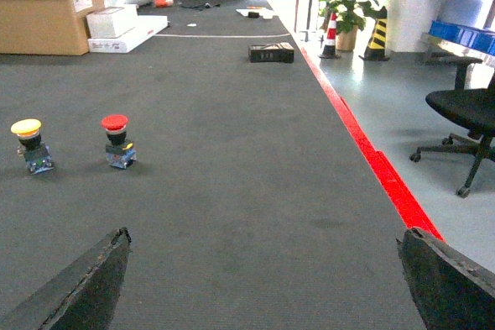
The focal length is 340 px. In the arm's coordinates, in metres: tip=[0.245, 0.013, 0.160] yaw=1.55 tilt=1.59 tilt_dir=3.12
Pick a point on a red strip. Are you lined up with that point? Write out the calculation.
Red strip: at (414, 217)
Spot straight below the gripper: below the picture
Gap right in the picture ≈ 0.230 m
Gap up in the picture ≈ 0.279 m
Picture right, in the arm's axes = (cos(yaw), sin(yaw)) = (cos(1.55), sin(1.55)) = (0.021, 1.000)
Picture up, in the arm's axes = (-sin(yaw), cos(yaw)) = (-1.000, 0.021)
Move = gap right * picture right + gap up * picture up = 0.230 * (0.021, 1.000) + 0.279 * (-1.000, 0.021) = (-0.274, 0.236) m
Target = tip + move = (0.245, 0.013) + (-0.274, 0.236) = (-0.029, 0.249) m
Length of the move = sqrt((-0.274)^2 + 0.236^2) = 0.362 m
Lined up (within 0.02 m)? 0.362 >= 0.02, so no
